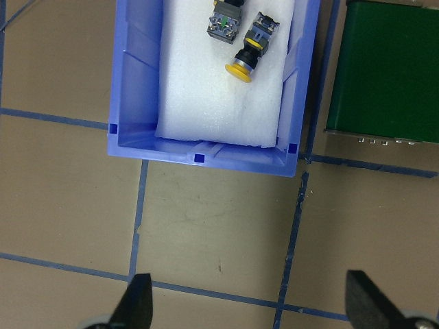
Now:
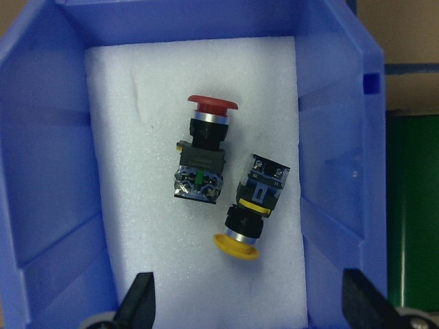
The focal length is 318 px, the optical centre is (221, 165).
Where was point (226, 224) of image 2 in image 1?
[235, 57]
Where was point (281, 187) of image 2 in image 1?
[271, 34]
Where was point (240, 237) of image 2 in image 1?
[242, 63]
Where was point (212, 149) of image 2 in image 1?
[235, 5]
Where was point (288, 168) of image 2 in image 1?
[278, 24]
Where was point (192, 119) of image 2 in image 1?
out of view
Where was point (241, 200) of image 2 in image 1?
[246, 38]
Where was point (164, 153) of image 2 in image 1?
[205, 12]
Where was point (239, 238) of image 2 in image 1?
[241, 64]
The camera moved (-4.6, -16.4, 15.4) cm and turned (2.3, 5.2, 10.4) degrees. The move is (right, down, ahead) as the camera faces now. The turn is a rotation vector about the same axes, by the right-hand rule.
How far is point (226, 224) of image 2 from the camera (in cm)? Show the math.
Same point in image 1: (235, 57)
Lens distortion: small
Without the rotation = (235, 57) rotated by (-2.3, -5.2, -10.4) degrees = (188, 73)
Disparity in y = 73 - 224 = -151 px
Pixels from centre = 73 - 165 = -92 px
Depth = (focal length * move down - pixels from centre * move ahead) / disparity = (318 * (-16.4) - (-92) * 15.4) / (-151) = (-5215.2 - (-1416.8)) / (-151) = -3798.4 / (-151) = 25.2 cm
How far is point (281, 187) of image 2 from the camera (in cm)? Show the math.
Same point in image 1: (271, 34)
Lens distortion: small
Without the rotation = (271, 34) rotated by (-2.3, -5.2, -10.4) degrees = (219, 45)
Disparity in y = 45 - 187 = -142 px
Pixels from centre = 45 - 165 = -120 px
Depth = (focal length * move down - pixels from centre * move ahead) / disparity = (318 * (-16.4) - (-120) * 15.4) / (-142) = (-5215.2 - (-1848)) / (-142) = -3367.2 / (-142) = 23.7 cm
